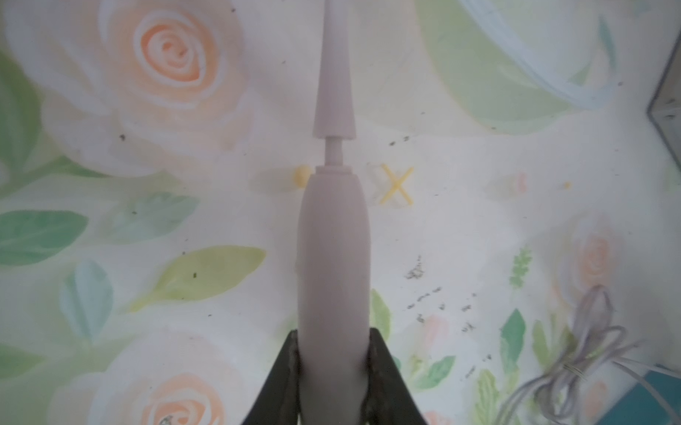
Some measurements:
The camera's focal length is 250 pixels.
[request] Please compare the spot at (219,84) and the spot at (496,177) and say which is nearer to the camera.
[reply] The spot at (219,84).
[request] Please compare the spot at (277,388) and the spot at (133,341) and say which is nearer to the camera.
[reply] The spot at (277,388).
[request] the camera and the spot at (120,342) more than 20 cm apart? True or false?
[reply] False.
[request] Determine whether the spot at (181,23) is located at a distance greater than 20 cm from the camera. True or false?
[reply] False.
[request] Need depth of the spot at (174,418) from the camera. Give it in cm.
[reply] 13.2 cm.
